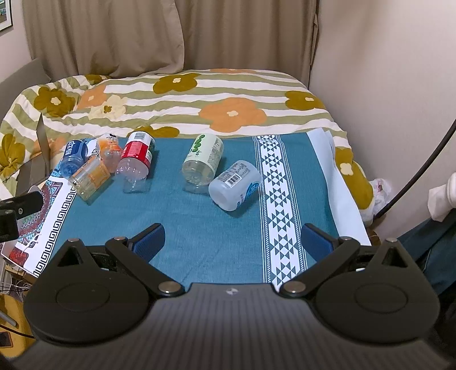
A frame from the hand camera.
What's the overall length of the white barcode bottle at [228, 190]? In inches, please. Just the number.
3.5

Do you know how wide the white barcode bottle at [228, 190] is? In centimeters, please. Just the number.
5.5

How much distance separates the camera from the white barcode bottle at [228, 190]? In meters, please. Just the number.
0.321

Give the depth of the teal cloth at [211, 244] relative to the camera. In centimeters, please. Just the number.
31.5

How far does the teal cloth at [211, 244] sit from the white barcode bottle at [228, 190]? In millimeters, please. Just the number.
88

